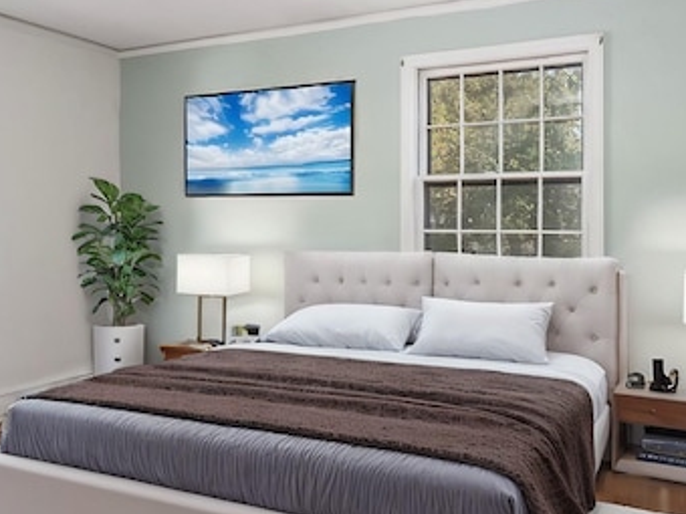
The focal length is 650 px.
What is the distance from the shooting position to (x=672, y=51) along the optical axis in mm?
3377

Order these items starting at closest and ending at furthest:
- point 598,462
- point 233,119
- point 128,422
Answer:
point 128,422 < point 598,462 < point 233,119

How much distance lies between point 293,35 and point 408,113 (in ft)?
3.55

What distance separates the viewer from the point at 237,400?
8.44 feet

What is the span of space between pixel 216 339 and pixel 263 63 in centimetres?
201

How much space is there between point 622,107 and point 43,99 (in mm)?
3880

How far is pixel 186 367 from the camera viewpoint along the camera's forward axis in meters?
3.12

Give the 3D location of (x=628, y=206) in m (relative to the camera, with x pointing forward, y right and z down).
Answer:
(3.54, 1.60, -0.28)

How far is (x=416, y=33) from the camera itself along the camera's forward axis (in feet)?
13.5

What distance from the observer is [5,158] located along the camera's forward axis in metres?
4.54

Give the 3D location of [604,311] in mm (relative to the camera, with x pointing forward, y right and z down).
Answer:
(3407, 1403, 290)

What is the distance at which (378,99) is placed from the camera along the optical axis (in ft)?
14.0

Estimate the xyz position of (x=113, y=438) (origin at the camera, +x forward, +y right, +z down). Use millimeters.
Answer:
(2436, -803, 641)

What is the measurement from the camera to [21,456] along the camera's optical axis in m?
2.68

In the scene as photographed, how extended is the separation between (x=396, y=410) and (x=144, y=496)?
89 centimetres

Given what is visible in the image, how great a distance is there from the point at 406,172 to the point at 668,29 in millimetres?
1720

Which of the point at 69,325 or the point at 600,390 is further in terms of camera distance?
the point at 69,325

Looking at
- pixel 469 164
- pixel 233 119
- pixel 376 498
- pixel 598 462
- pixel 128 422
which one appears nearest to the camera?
pixel 376 498

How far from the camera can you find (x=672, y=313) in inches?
135

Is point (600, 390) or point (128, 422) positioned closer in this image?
point (128, 422)

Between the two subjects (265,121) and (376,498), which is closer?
(376,498)

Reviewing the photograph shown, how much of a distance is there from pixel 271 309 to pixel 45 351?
1619 mm

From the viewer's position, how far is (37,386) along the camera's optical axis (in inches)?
189
